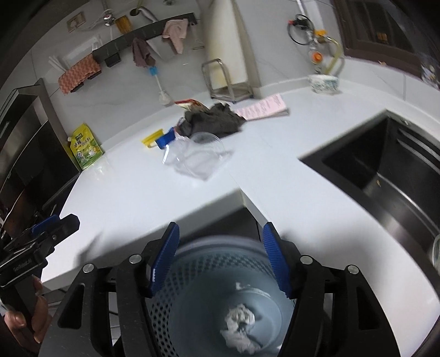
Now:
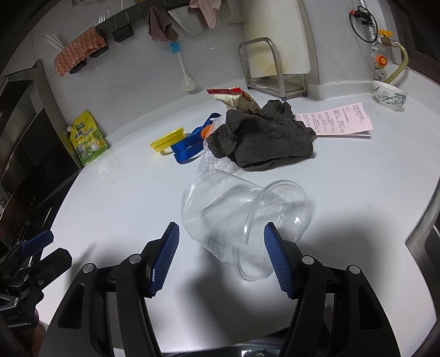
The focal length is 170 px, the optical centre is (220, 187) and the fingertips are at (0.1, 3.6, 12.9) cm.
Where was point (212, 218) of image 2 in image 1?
[184, 165]
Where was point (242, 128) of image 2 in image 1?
[193, 119]
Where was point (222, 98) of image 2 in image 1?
[183, 105]
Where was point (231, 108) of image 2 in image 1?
[187, 110]
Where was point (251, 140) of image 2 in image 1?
[199, 125]
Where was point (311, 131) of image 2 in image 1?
[241, 117]
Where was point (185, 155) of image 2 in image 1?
[165, 143]
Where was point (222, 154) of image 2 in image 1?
[184, 135]
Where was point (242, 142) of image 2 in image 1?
[194, 127]
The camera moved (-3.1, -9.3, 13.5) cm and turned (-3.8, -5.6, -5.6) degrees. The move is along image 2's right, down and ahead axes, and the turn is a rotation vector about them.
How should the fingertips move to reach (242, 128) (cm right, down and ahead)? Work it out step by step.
Same point in image 1: (193, 119)
Lens distortion: too large to triangulate
Depth by eye ≈ 16.1 cm
Right of the camera ≈ 2.2 cm
Down from the camera ≈ -5.8 cm
From the fingertips = (right, down, depth) - fingertips = (2.2, -5.8, 16.1) - (0.1, 3.6, 12.9) = (2.1, -9.4, 3.2) cm
Between the fingers? no
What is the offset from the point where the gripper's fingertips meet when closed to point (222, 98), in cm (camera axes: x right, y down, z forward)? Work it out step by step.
Same point in image 1: (183, 105)
Lens distortion: too large to triangulate
Depth by eye ≈ 16.9 cm
Right of the camera ≈ 0.2 cm
Down from the camera ≈ -9.9 cm
From the fingertips = (right, down, depth) - fingertips = (0.2, -9.9, 16.9) - (0.1, 3.6, 12.9) = (0.1, -13.5, 4.0) cm
Between the fingers? no
